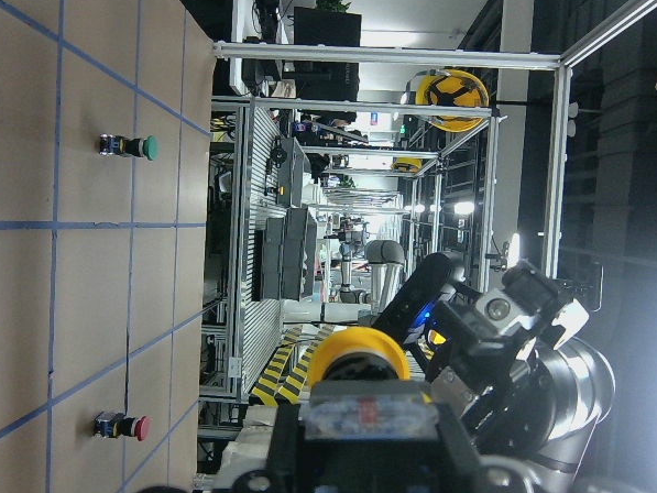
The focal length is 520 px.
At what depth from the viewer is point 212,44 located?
52.93 inches

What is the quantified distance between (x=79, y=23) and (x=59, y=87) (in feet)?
0.344

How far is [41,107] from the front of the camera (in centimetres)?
62.7

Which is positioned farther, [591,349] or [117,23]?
[117,23]

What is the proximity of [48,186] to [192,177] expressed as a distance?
0.590 m

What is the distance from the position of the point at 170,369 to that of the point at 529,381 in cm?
102.9

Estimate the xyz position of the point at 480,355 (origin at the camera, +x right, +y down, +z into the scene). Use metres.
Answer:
(0.069, 0.050, 0.235)

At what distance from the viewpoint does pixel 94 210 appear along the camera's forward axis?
2.535 feet

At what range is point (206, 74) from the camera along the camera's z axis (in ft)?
4.285

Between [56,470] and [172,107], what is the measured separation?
0.706 m

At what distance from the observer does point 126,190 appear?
88.0 cm

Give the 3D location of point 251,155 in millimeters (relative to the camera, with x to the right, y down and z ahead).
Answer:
(-311, -367, 2082)

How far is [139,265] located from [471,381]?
0.821 meters

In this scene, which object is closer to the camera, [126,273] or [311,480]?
[311,480]

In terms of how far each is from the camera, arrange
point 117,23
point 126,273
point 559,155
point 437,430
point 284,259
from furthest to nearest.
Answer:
point 284,259 → point 559,155 → point 126,273 → point 117,23 → point 437,430

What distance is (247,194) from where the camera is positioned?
6.773 ft

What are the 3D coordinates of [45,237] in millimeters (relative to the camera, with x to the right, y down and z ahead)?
(-358, -12, 652)

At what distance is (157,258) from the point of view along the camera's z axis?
3.411ft

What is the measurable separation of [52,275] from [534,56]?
125.9 centimetres

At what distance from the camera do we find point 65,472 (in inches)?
28.55

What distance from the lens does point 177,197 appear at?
1144 mm

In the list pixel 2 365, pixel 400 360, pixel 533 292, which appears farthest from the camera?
pixel 2 365

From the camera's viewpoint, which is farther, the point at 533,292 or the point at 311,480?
the point at 533,292
